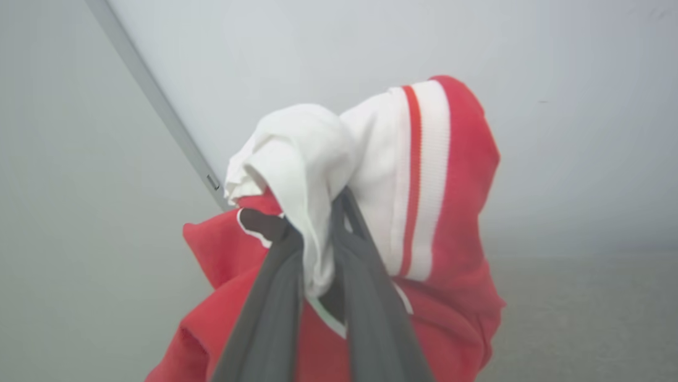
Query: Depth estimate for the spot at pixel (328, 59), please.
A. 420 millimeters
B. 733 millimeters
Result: A.
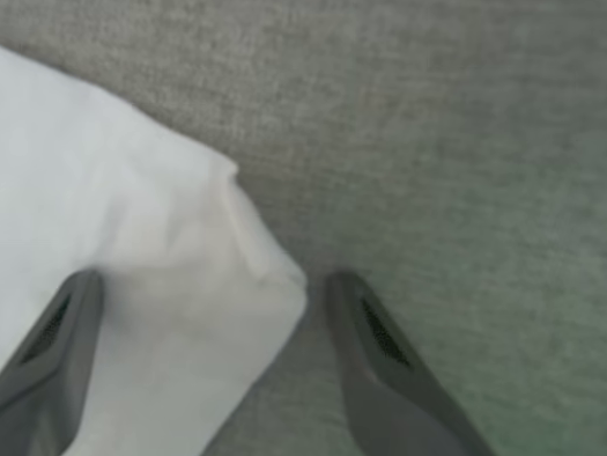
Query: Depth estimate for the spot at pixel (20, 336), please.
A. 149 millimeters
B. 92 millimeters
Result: B.
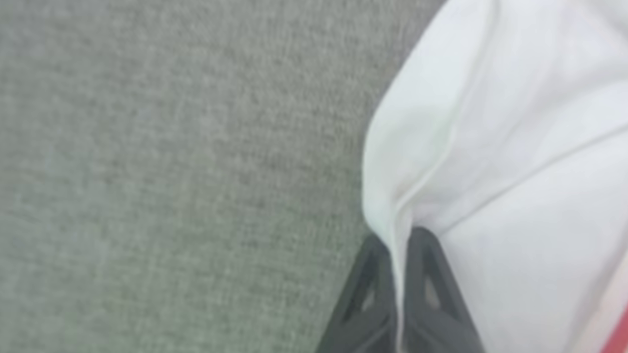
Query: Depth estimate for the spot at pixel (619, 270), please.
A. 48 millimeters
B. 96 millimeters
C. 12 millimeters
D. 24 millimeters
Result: B.
